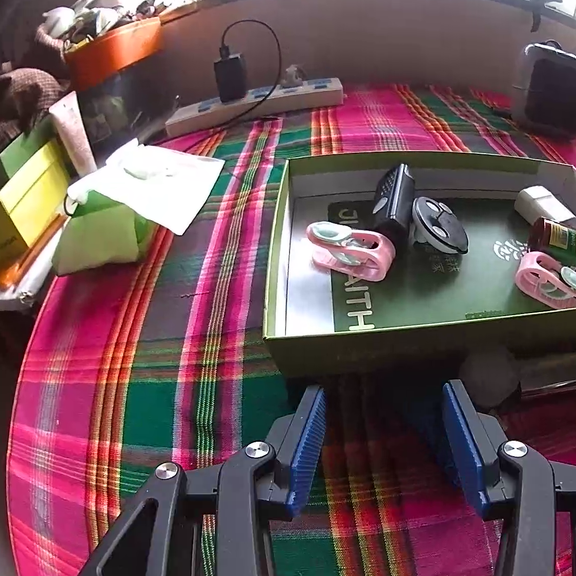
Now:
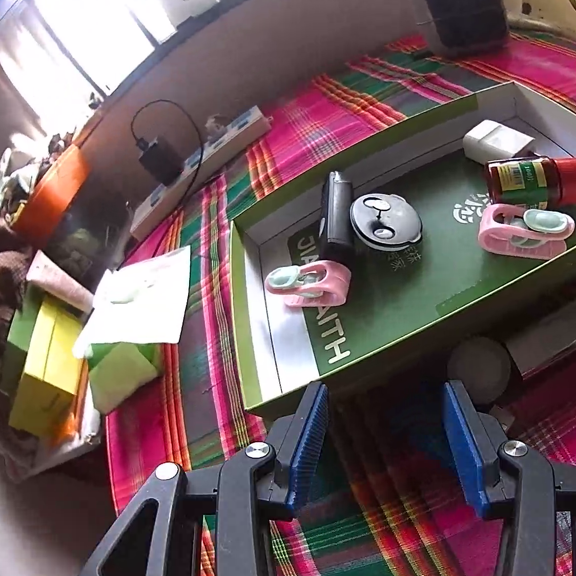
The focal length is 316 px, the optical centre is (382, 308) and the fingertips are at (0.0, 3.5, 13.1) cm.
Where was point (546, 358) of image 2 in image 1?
[544, 387]
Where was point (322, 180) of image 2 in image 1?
[389, 167]
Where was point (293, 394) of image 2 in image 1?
[304, 339]
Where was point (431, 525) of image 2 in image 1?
[397, 511]
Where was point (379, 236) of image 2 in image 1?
[436, 232]
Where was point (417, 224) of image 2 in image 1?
[465, 240]
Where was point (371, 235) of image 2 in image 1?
[430, 228]
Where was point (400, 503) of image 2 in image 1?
[370, 480]
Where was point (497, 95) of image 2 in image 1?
[555, 171]
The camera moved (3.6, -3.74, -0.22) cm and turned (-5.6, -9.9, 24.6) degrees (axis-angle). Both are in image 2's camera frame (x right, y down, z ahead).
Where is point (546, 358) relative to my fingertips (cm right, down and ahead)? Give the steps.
In image 1: (544, 387)
Lens distortion: significant, but it mostly cancels in the depth
Without the rotation = (544, 387) rotated by (5.6, 9.9, -24.6) degrees = (632, 269)
Disparity in y = 269 − 358 = -89 px
Pixels from centre = 269 − 308 = -39 px
Depth = (focal length × move down − pixels from centre × move ahead) / disparity = (316 × (-3.74) − (-39) × (-0.22)) / (-89) = (-1181.84 − 8.58) / (-89) = -1190.42 / (-89) = 13.4 cm
Right of the camera ≈ 7.7 cm
Down from the camera ≈ 2.4 cm
From the fingertips = (right, down, depth) − fingertips = (7.7, 2.4, 13.4) − (0.0, 3.5, 13.1) = (7.7, -1.1, 0.3) cm
Between the fingers? no
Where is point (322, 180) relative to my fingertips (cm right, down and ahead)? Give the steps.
In image 1: (389, 167)
Lens distortion: small
Without the rotation = (389, 167) rotated by (5.6, 9.9, -24.6) degrees = (375, 127)
Disparity in x = 375 − 322 = 53 px
Pixels from centre = 375 − 382 = -7 px
Depth = (focal length × move right − pixels from centre × move ahead) / disparity = (316 × 3.6 − (-7) × (-0.22)) / 53 = (1137.6 − 1.54) / 53 = 1136.06 / 53 = 21.4 cm
Right of the camera ≈ -4.4 cm
Down from the camera ≈ -9.3 cm
From the fingertips = (right, down, depth) − fingertips = (-4.4, -9.3, 21.4) − (0.0, 3.5, 13.1) = (-4.4, -12.8, 8.3) cm
Between the fingers? no
